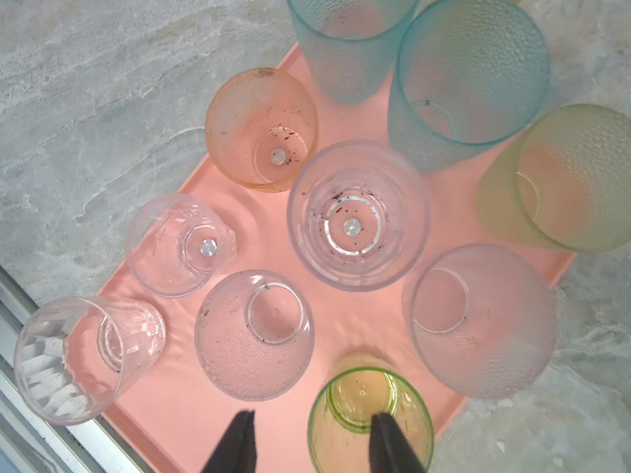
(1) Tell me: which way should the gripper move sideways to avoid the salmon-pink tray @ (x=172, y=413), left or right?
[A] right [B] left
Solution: [A]
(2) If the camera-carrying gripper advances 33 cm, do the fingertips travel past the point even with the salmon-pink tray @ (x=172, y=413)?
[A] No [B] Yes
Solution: [B]
